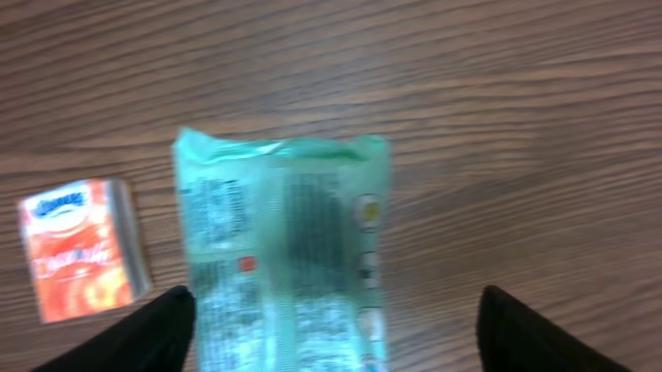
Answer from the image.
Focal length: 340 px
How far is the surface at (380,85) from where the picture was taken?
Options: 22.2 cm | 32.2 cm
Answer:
22.2 cm
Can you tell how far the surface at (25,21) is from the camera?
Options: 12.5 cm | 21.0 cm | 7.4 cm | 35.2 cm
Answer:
21.0 cm
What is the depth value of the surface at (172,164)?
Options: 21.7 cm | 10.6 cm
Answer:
21.7 cm
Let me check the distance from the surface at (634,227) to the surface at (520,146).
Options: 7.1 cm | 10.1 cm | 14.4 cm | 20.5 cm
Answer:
10.1 cm
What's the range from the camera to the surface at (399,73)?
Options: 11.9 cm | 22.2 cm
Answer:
22.2 cm
